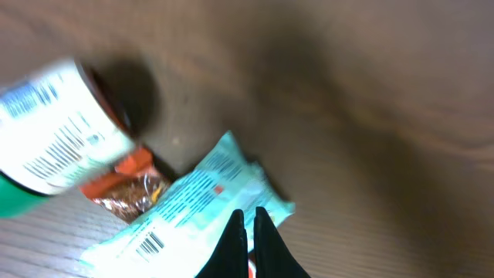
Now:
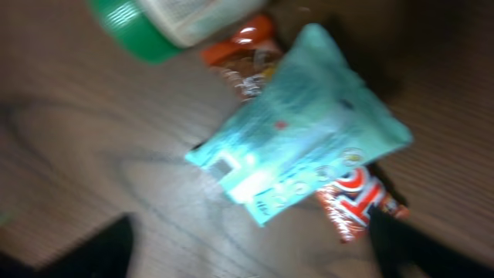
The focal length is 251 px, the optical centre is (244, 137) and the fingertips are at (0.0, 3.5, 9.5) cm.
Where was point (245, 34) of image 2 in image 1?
[129, 165]
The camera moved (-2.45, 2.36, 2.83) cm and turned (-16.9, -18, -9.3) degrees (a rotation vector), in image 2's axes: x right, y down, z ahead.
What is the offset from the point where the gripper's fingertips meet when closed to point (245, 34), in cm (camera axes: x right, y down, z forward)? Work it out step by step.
Match in image 1: (129, 165)
Lens distortion: small
Without the rotation = (129, 165) rotated by (16.9, 18, 9.3) degrees = (217, 79)
Disparity in y = 79 − 34 = 45 px
Pixels from centre = 79 − 137 = -58 px
Depth = (focal length × move down − pixels from centre × move ahead) ÷ disparity = (251 × 2.36 − (-58) × 2.83) ÷ 45 = (592.36 − (-164.14)) ÷ 45 = 756.5 ÷ 45 = 16.8 cm
Right of the camera = (x − centre x) × depth ÷ focal length = (245 − 244) × 16.8 ÷ 251 = 0.1 cm
Down from the camera = (y − centre y) × depth ÷ focal length = (34 − 137) × 16.8 ÷ 251 = -6.9 cm
Offset = (right, down, depth) − fingertips = (0.1, -6.9, 16.8) − (0.0, 3.5, 9.5) = (0.1, -10.4, 7.3) cm
Between the fingers? no
